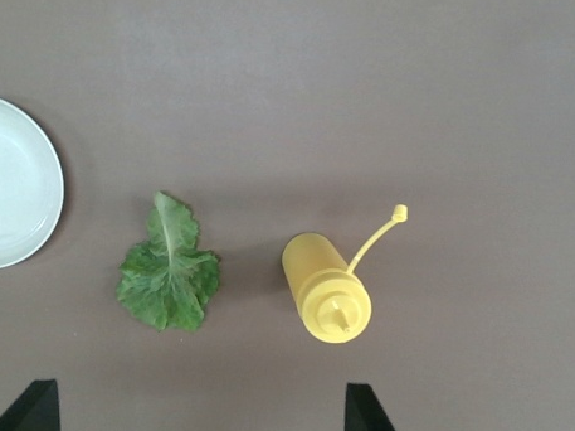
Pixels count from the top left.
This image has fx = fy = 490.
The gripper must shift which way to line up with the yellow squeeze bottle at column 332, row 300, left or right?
Right.
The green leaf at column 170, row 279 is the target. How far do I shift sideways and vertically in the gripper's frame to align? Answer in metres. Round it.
Left: 0.07 m, down: 0.06 m.
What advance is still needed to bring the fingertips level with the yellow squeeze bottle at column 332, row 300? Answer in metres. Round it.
0.25 m.
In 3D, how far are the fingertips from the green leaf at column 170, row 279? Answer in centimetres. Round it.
41 cm.
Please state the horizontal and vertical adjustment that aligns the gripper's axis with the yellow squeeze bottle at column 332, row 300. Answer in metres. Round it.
Right: 0.09 m, down: 0.04 m.
